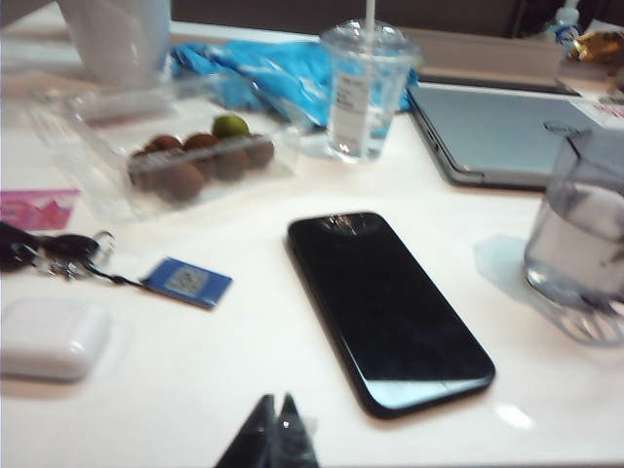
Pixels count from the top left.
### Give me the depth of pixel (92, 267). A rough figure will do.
Approx. 29 centimeters

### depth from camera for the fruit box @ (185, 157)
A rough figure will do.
Approx. 31 centimeters

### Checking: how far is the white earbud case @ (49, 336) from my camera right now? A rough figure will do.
Approx. 22 centimeters

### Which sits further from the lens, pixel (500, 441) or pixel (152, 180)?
Pixel (152, 180)

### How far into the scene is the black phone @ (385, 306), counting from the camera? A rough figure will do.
Approx. 28 centimeters

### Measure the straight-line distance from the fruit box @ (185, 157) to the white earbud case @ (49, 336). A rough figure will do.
Approx. 14 centimeters

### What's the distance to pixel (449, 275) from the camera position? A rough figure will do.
Approx. 33 centimeters

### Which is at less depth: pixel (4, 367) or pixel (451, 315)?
Pixel (4, 367)

